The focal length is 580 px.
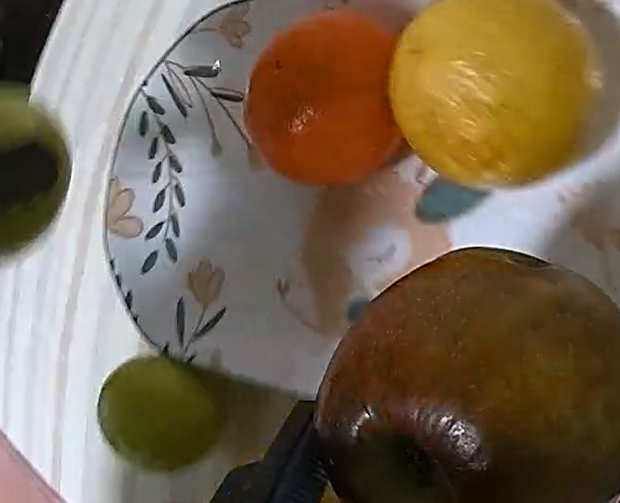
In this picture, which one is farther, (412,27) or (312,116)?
(312,116)

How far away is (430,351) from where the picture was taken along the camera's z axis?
86 millimetres

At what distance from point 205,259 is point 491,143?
0.512 feet

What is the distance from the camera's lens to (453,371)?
0.272 feet

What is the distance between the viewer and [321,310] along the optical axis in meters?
0.222

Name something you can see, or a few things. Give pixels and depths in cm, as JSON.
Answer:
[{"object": "brown-red apple", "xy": [482, 414], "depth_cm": 7.9}, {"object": "yellow fruit", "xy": [492, 83], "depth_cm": 13.6}]

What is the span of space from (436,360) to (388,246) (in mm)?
127

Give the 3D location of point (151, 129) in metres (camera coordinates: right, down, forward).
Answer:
(-0.082, -0.059, 0.279)

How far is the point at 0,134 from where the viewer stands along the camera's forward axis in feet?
0.495

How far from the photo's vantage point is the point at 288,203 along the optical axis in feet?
0.785

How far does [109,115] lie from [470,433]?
12.59 inches

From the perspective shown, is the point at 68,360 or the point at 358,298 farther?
the point at 68,360

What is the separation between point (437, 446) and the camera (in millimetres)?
81

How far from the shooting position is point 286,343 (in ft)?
0.729

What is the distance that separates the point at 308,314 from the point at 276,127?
75 millimetres

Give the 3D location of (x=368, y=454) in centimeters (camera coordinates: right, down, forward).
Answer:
(0.8, 3.2, 8.9)

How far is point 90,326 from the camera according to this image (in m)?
0.328

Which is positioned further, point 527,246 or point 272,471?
point 527,246
